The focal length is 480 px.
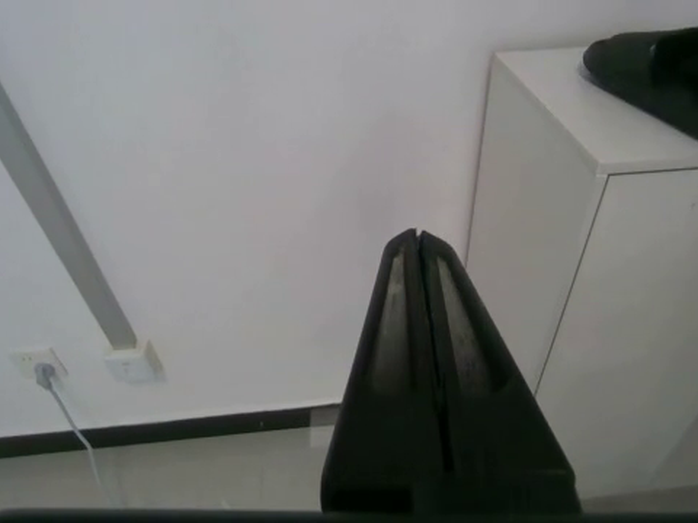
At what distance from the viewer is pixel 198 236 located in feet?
2.121

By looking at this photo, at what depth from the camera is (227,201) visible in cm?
61.6

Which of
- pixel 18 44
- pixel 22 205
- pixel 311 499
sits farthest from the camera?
pixel 311 499

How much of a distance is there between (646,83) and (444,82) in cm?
21.9

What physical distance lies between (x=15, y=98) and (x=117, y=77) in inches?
4.38

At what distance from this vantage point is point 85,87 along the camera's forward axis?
0.521 meters

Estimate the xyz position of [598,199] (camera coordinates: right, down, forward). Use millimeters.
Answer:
(178, -44, 330)

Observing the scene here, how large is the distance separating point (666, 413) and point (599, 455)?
0.343 ft

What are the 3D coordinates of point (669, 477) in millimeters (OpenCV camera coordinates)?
(511, 344, 720)

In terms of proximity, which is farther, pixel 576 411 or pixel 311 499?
pixel 311 499

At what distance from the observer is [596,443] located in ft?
1.865

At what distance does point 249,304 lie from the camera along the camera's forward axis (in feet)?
2.409

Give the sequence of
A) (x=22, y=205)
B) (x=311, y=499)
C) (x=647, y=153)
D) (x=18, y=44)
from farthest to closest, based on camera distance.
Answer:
(x=311, y=499), (x=22, y=205), (x=18, y=44), (x=647, y=153)

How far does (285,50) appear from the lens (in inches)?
19.90

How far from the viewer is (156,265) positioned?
67.2 cm

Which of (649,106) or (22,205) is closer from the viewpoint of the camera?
(649,106)

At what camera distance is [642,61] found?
37.4 cm

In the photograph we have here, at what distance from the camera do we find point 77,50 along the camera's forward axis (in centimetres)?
49.8

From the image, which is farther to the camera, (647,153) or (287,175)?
(287,175)

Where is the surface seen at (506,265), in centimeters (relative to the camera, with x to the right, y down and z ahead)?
(17.6, 0.4, 52.3)

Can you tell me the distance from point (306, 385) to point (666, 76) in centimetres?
71.4

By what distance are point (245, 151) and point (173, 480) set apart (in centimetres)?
65.6
